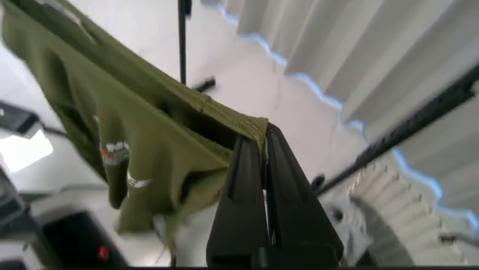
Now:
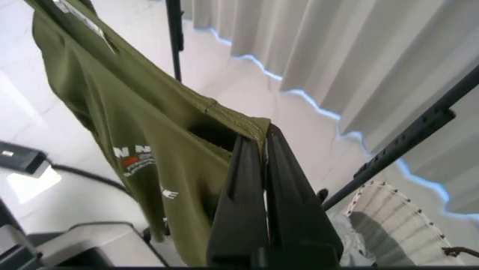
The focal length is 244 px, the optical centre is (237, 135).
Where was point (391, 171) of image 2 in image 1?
[388, 160]
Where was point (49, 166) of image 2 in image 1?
[40, 129]
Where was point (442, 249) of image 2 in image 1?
[439, 236]
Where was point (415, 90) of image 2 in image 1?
[423, 82]
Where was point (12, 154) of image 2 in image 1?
[3, 112]
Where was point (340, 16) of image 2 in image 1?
out of view
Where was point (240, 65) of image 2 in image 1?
[246, 45]
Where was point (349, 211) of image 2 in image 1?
[349, 194]
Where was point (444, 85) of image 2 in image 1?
[455, 78]
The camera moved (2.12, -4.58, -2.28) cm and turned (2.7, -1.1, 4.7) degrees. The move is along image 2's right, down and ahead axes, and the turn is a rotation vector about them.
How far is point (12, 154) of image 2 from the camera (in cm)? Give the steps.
Same point in image 1: (3, 112)
Lens distortion: small
With the camera's turn undone = (3, 112) rotated by (-2.7, 1.1, -4.7) degrees = (12, 143)
Shift in y = 143 − 154 = -11 px
Pixels from centre = 143 − 135 = 8 px
Depth = (focal length × move down − pixels from centre × move ahead) / shift = (244 × (-4.58) − 8 × (-2.28)) / (-11) = (-1117.52 − (-18.24)) / (-11) = -1099.28 / (-11) = 99.9 cm
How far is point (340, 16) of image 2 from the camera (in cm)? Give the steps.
Same point in image 1: out of view, so can't triangulate
Depth ≈ 106.0 cm
